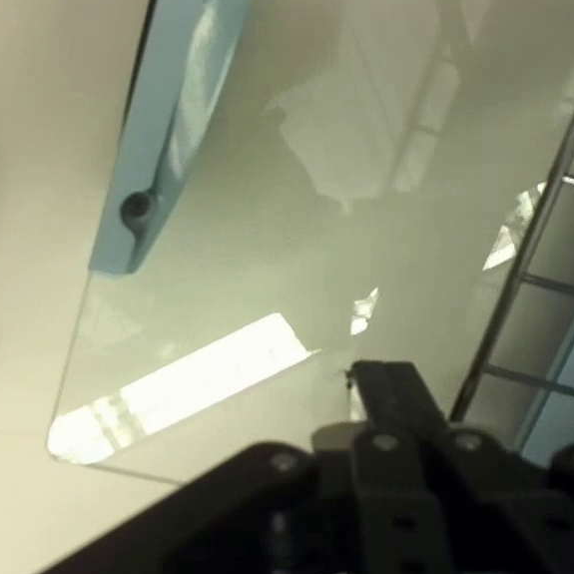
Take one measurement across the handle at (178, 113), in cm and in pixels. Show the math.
True size ≈ 1.9 cm
Edge pixels: (130, 101), (208, 121)
Size in the image = √((208 − 130)² + (121 − 101)²) = 81 px
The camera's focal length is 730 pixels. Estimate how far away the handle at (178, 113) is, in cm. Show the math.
Distance from the camera = focal length × true size / size in the image = 730 × 1.9 / 81 = 17.1 cm
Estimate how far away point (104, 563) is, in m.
0.096
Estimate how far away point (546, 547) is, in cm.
9.3
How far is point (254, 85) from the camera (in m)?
0.212
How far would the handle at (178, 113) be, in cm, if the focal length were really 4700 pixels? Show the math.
Distance from the camera = focal length × true size / size in the image = 4700 × 1.9 / 81 = 110.2 cm
